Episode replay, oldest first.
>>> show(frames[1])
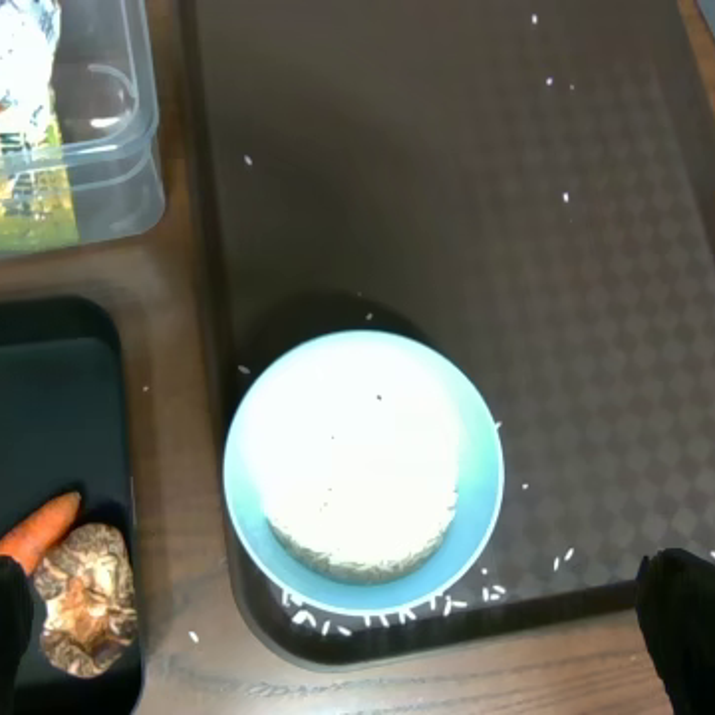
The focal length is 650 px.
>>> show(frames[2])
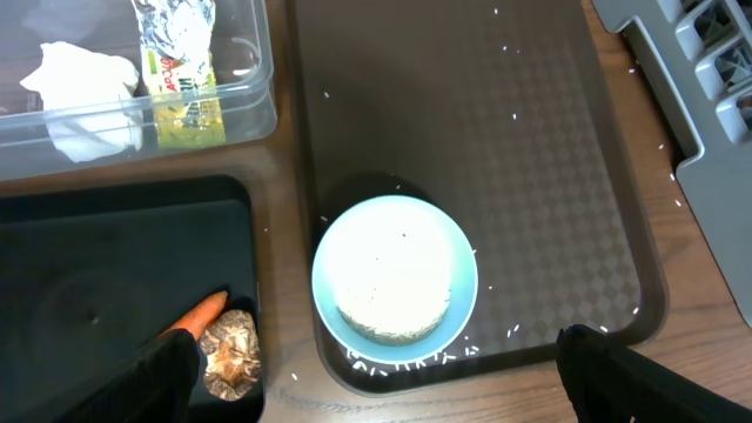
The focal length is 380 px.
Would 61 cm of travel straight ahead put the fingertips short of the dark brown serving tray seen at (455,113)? No
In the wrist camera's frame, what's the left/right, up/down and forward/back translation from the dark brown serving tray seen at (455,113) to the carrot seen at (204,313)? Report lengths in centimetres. Left 20.0 cm / down 16.7 cm / back 7.6 cm
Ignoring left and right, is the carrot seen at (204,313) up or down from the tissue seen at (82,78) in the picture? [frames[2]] Down
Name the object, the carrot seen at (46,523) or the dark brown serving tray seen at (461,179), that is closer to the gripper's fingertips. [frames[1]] The carrot
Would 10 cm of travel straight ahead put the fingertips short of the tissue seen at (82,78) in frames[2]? Yes
